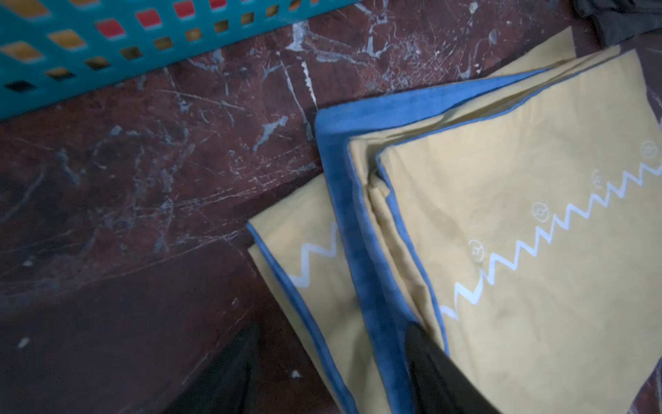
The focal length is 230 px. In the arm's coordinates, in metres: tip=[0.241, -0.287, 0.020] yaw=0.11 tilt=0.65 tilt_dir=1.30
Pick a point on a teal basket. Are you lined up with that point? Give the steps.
Teal basket: at (74, 46)
Spot straight below the gripper: (325, 330)
Gap right in the picture ≈ -0.082 m
Gap up in the picture ≈ 0.090 m
Picture right, in the arm's axes = (cos(yaw), sin(yaw)) = (cos(0.11), sin(0.11)) = (0.994, 0.110)
Picture up, in the arm's axes = (-sin(yaw), cos(yaw)) = (-0.110, 0.994)
Move = gap right * picture right + gap up * picture up = -0.082 * (0.994, 0.110) + 0.090 * (-0.110, 0.994) = (-0.091, 0.080) m
Target = tip + move = (0.241, -0.287) + (-0.091, 0.080) = (0.150, -0.207) m
Length of the move = sqrt((-0.091)^2 + 0.080^2) = 0.121 m
Lined up (within 0.02 m)? 0.121 >= 0.02, so no
